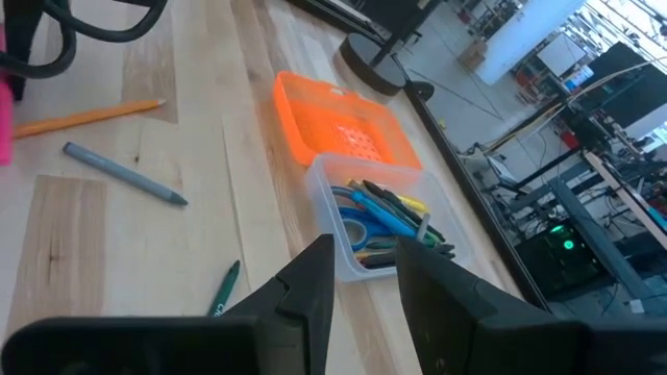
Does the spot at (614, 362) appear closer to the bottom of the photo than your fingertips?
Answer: yes
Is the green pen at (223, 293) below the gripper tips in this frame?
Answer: yes
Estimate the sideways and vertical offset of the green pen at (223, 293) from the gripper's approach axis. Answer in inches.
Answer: 3.6 in to the left / 3.8 in down
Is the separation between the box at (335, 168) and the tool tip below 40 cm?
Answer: yes
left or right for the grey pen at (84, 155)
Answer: left
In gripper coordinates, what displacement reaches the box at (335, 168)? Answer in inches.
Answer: 0.5 in to the left / 2.1 in down / 10.2 in forward
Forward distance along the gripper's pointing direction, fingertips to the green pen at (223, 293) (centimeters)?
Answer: about 10.3 cm
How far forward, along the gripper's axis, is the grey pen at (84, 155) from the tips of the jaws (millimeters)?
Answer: about 133 mm
